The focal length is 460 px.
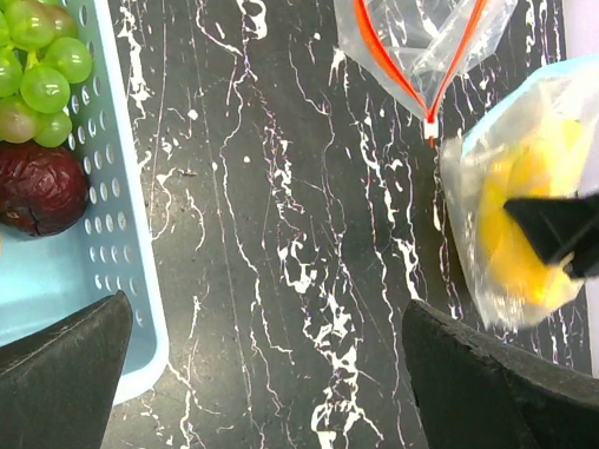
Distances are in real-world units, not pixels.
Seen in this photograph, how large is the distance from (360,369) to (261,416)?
104mm

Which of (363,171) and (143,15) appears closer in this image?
(143,15)

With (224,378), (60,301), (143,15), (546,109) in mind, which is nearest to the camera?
(60,301)

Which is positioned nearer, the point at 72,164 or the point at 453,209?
the point at 72,164

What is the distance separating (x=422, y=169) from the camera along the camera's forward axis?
45.6 cm

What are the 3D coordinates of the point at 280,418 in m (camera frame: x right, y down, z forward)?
(-0.015, 0.145, 0.335)

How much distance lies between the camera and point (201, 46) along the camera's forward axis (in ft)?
1.01

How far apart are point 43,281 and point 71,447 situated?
0.16 m

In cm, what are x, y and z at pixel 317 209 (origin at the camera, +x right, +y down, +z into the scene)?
(1.4, -1.2, 36.9)

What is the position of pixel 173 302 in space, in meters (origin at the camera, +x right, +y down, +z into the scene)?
(-0.080, 0.049, 0.287)

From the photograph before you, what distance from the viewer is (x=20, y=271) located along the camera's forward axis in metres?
0.23

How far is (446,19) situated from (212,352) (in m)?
0.41

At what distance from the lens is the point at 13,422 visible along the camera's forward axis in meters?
0.08

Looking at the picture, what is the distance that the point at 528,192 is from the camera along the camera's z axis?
418 mm

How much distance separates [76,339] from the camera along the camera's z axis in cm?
10.4

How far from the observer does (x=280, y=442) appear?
334mm

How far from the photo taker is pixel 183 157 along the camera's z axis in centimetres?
29.6

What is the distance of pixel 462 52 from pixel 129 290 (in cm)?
24.9

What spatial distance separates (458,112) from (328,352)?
0.29 m

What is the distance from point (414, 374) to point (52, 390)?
0.10 m

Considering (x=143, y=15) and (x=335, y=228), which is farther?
(x=335, y=228)

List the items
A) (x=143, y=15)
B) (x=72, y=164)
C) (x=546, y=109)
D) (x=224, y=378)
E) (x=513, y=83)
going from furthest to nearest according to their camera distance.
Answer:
(x=513, y=83) > (x=546, y=109) > (x=224, y=378) > (x=143, y=15) > (x=72, y=164)

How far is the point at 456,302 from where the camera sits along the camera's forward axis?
1.593ft
